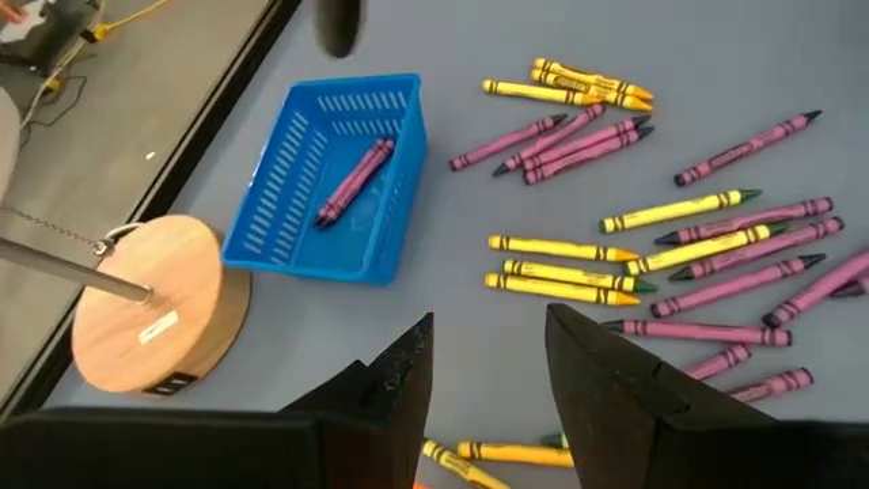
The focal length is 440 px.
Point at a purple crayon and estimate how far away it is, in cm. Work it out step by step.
Pixel: (785, 128)
Edge pixels: (676, 183), (821, 111)
Size in pixels = √((821 - 676)² + (183 - 111)²) = 162 px
Physical size ≈ 9.5 cm
Depth = focal length · physical size / size in pixels = 440 · 9.5 / 162 = 25.8 cm
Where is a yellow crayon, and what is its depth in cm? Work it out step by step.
Pixel: (676, 209)
Edge pixels: (600, 226), (760, 191)
Size in pixels = √((760 - 600)² + (226 - 191)²) = 164 px
Physical size ≈ 9.3 cm
Depth = focal length · physical size / size in pixels = 440 · 9.3 / 164 = 25.0 cm
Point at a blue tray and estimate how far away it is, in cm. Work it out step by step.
Pixel: (342, 113)
Edge pixels: (260, 154), (415, 193)
Size in pixels = √((415 - 260)² + (193 - 154)²) = 160 px
Physical size ≈ 11.6 cm
Depth = focal length · physical size / size in pixels = 440 · 11.6 / 160 = 31.9 cm
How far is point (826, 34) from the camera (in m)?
0.285
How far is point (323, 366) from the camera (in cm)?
30.1
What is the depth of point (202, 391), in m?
0.322
